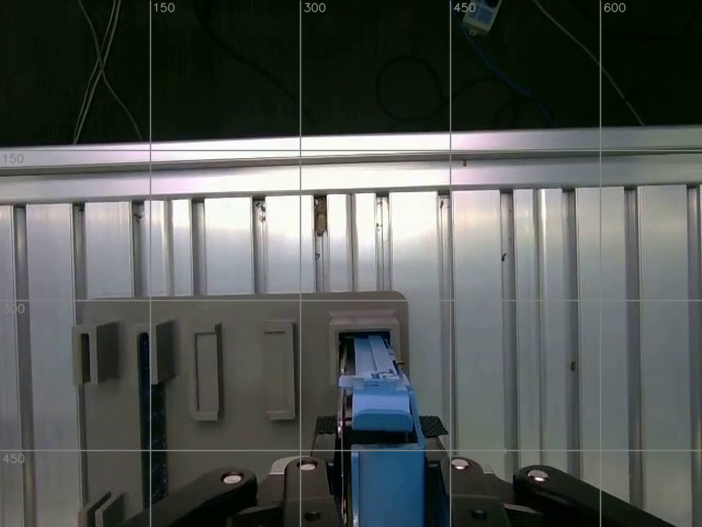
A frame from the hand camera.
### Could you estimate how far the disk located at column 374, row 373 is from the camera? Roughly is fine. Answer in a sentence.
The range from the camera to the disk located at column 374, row 373 is 156 millimetres.

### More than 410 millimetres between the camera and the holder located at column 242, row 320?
no

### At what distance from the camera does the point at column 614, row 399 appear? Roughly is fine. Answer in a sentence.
The range from the camera to the point at column 614, row 399 is 276 millimetres.

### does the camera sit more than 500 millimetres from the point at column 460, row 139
no

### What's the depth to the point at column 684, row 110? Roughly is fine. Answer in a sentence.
In camera coordinates, the point at column 684, row 110 has a depth of 1068 millimetres.

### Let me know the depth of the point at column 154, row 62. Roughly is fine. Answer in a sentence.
From the viewpoint of this photo, the point at column 154, row 62 is 1110 millimetres away.

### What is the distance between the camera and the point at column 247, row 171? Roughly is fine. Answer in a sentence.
The distance from the camera to the point at column 247, row 171 is 282 millimetres.

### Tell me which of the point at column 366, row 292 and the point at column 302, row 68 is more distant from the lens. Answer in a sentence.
Measured from the camera, the farther of the point at column 366, row 292 and the point at column 302, row 68 is the point at column 302, row 68.

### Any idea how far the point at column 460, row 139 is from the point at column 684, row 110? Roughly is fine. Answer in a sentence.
The real-world distance between the point at column 460, row 139 and the point at column 684, row 110 is approximately 1143 millimetres.

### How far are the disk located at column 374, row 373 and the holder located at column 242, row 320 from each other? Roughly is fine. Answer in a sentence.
The 3D distance between the disk located at column 374, row 373 and the holder located at column 242, row 320 comes to 138 millimetres.

